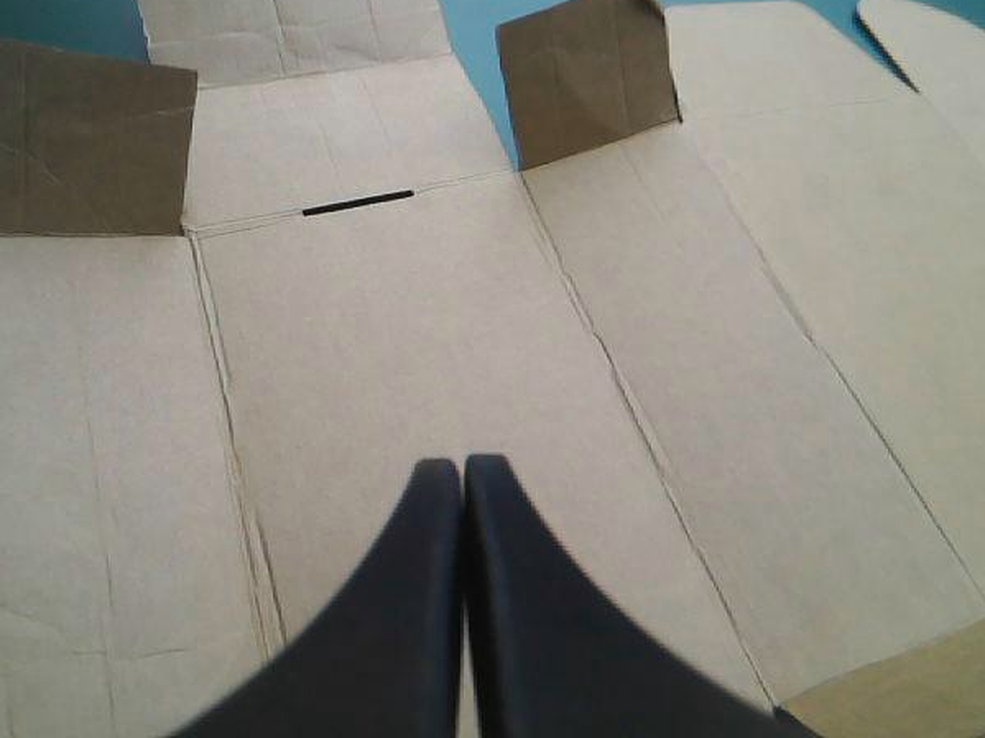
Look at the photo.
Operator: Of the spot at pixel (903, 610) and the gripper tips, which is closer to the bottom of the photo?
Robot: The spot at pixel (903, 610)
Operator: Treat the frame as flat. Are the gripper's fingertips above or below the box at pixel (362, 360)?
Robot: Below
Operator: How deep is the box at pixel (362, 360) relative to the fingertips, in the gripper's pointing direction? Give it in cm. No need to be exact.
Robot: Roughly 24 cm
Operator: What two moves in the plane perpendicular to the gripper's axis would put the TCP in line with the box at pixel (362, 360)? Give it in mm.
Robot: Left: 42 mm / down: 87 mm
